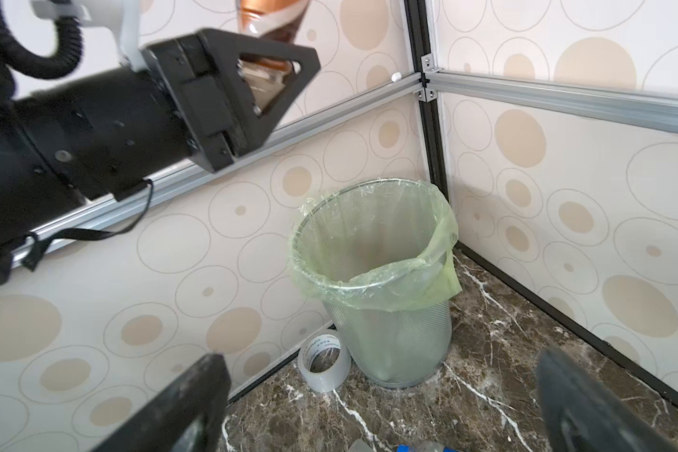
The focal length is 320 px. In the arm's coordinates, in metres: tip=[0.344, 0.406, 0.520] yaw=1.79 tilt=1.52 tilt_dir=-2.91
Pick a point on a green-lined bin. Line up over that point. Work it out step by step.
Green-lined bin: pixel (390, 336)
Going straight down, the gripper lands: below the image
Error right in the image ≈ -0.054 m
Error up in the image ≈ 0.270 m
Image right, in the arm's axes = (cos(yaw), sin(yaw)) = (cos(1.79), sin(1.79)) = (-0.217, 0.976)
Image up, in the arm's axes = (-sin(yaw), cos(yaw)) = (-0.976, -0.217)
Move = error right · image right + error up · image up = -0.054 · (-0.217, 0.976) + 0.270 · (-0.976, -0.217) = (-0.252, -0.111) m
Target = tip + move = (0.344, 0.406) + (-0.252, -0.111) = (0.092, 0.295) m
Length of the move = √((-0.252)² + (-0.111)²) = 0.275 m
Already lined up (within 0.02 m)? 0.275 ≥ 0.02, so no
